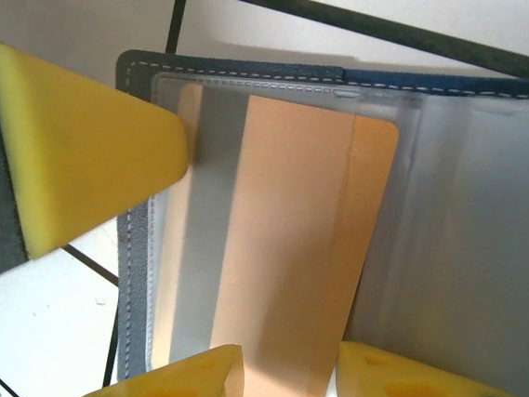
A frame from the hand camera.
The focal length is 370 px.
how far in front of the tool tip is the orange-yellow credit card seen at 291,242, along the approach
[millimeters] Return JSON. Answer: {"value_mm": 15}
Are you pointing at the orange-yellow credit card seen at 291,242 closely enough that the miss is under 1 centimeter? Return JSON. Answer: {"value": false}
